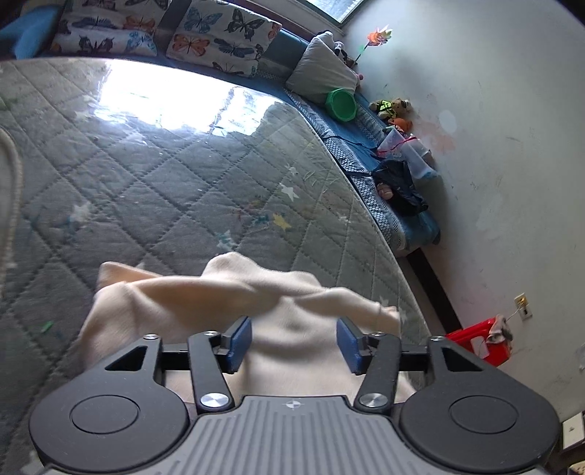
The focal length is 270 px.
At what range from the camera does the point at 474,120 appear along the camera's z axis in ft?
4.701

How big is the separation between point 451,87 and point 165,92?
2101 mm

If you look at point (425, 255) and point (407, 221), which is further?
point (425, 255)

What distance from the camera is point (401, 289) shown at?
0.367m

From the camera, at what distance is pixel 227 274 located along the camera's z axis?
7.34 inches

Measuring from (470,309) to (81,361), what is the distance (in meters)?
2.091

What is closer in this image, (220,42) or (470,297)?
(220,42)

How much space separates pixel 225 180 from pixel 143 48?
1331mm

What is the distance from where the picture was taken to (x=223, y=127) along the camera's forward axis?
33.7 cm

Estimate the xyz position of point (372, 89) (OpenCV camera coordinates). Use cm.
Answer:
(70.5, -149.3, 203.4)

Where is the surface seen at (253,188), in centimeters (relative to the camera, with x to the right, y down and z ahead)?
(-4.5, -7.6, 29.9)

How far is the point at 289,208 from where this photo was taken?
317mm

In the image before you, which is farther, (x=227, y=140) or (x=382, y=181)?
(x=382, y=181)

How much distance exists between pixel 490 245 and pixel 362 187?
1.021 m

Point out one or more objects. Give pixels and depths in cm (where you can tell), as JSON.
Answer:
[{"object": "grey quilted mattress", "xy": [164, 175], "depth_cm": 23.4}, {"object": "cream garment", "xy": [234, 292], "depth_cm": 17.6}, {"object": "red stool", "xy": [479, 341]}, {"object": "green bowl", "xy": [342, 104], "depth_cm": 173.8}]

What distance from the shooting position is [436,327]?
1.780 m

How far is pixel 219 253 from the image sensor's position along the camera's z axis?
0.226 metres

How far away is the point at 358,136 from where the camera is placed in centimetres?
180.3
